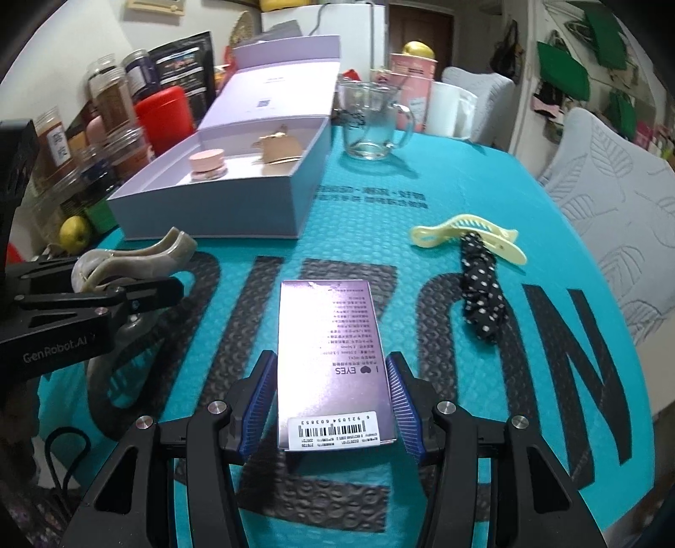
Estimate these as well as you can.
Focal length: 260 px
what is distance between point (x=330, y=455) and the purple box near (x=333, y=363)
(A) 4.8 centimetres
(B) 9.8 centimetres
A
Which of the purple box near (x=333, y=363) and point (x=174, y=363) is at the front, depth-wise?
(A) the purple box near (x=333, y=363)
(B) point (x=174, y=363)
A
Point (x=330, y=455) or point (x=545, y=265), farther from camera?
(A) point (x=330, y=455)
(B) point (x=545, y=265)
B
